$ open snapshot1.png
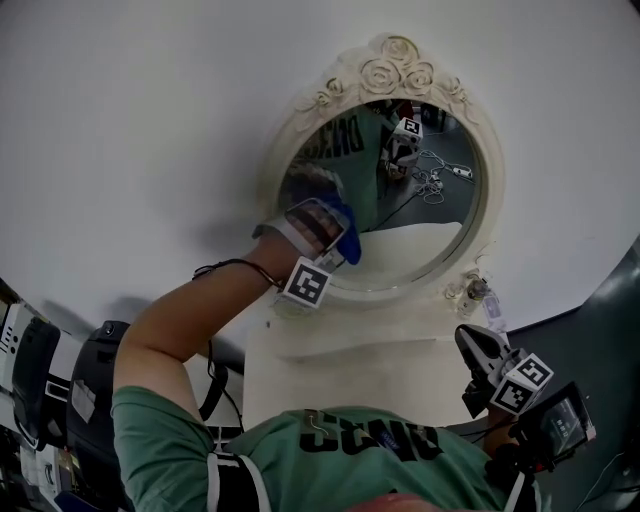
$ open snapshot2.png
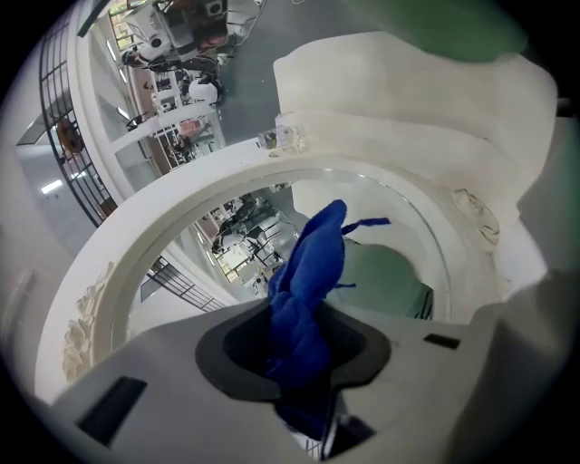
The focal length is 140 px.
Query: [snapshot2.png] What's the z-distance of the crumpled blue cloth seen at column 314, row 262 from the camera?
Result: 9.9 cm.
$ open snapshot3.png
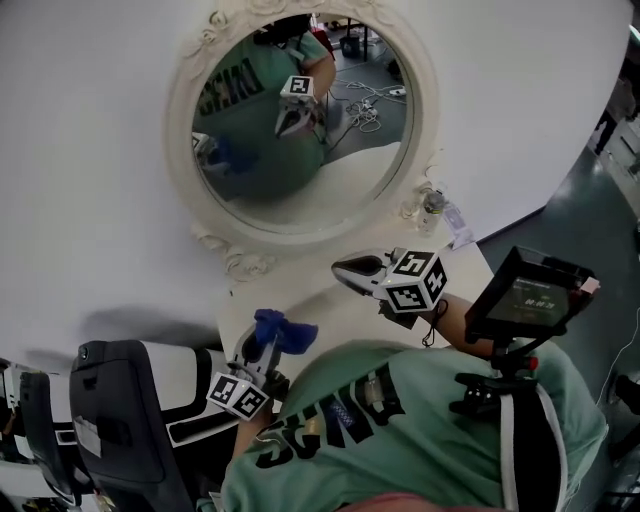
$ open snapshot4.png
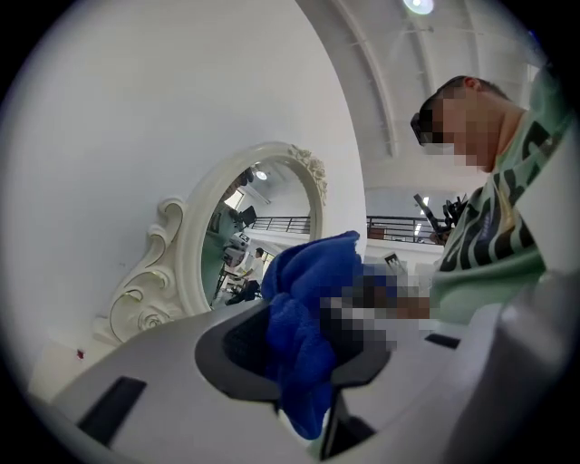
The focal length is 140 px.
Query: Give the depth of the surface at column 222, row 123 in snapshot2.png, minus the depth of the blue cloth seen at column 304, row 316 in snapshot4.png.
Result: 223.6 cm.
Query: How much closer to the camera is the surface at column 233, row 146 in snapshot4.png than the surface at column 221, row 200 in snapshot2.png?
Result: 4.6 cm.
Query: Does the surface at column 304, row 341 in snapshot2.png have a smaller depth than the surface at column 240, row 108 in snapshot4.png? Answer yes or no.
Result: Yes.
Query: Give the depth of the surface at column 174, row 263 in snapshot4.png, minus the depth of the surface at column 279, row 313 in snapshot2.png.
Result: 12.1 cm.
